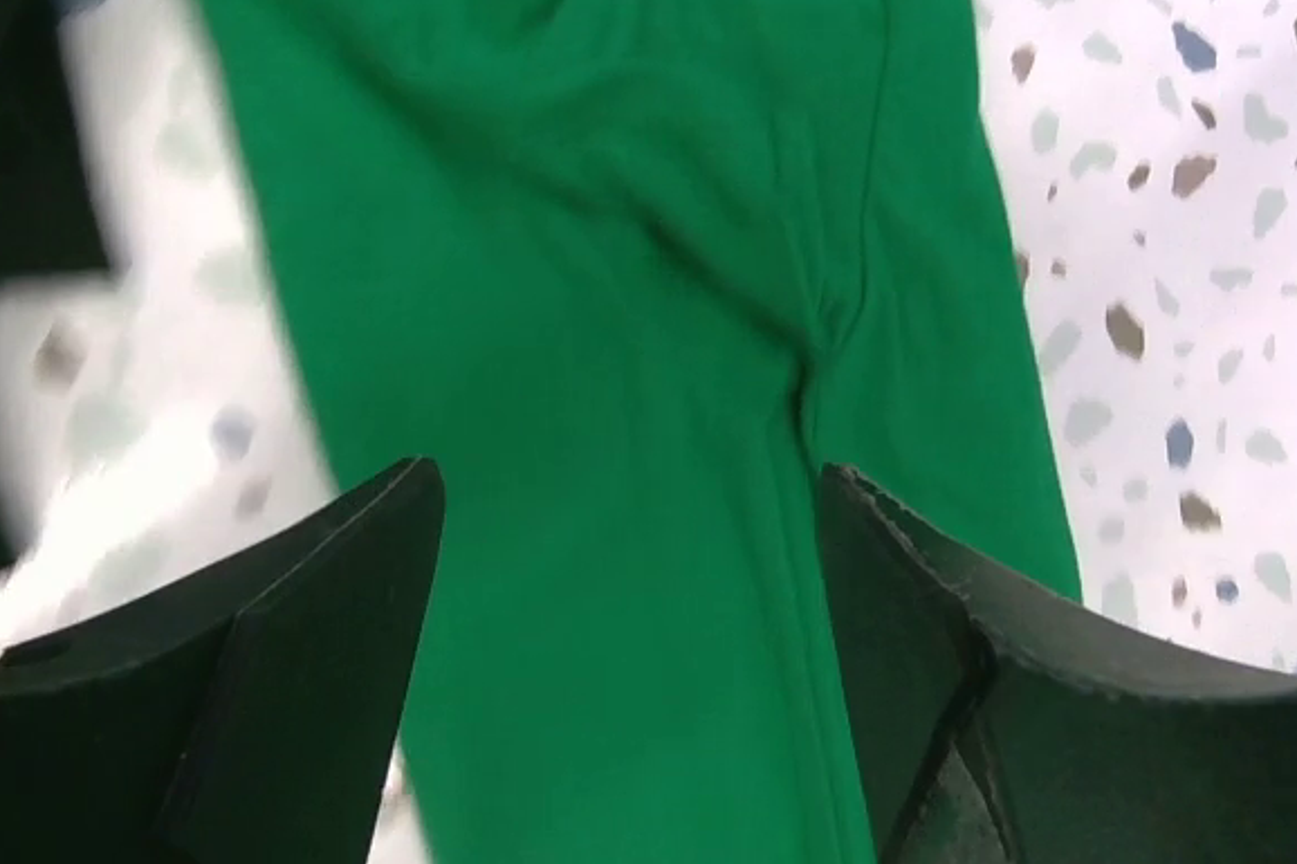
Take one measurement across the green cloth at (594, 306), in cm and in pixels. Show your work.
True size: about 21.3 cm
Opposite edges: (299, 362), (1005, 230)
Size in the image = sqrt((1005 - 299)^2 + (362 - 230)^2) = 718 px
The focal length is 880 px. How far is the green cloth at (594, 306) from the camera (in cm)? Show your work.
Depth = focal length * true size / size in the image = 880 * 21.3 / 718 = 26.1 cm
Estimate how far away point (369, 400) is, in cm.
23.1
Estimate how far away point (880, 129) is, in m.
0.262
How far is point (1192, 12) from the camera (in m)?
0.303
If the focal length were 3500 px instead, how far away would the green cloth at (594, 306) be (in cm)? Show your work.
Depth = focal length * true size / size in the image = 3500 * 21.3 / 718 = 103.8 cm
